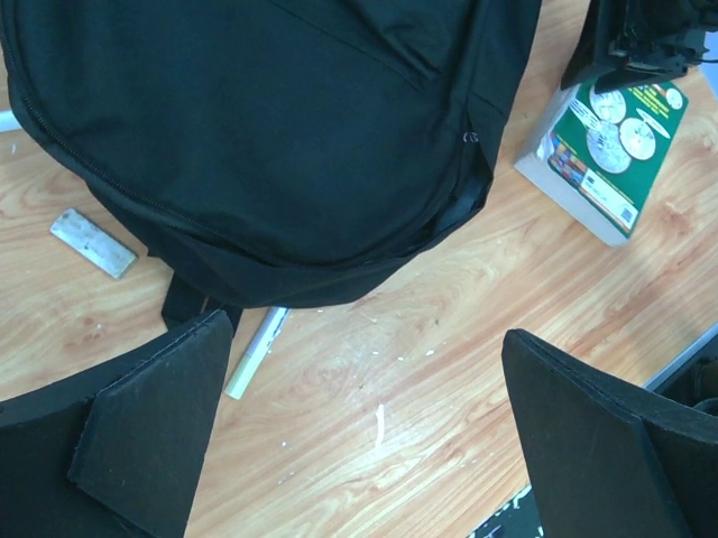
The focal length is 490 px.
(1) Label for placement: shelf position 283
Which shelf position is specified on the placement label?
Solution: Shelf position 283
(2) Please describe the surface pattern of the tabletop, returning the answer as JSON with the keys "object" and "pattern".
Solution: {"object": "tabletop", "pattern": "wood grain"}
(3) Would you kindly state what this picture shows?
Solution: The picture shows a black fabric bag on a wood-grained surface, with a thick green-covered book, a small pale rectangular block and a slender pale stick-like object nearby, and dark gripper fingers at the lower edges.
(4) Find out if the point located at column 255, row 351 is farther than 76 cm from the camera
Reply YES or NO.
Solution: NO
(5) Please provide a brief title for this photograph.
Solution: Black Bag on a Wooden Surface
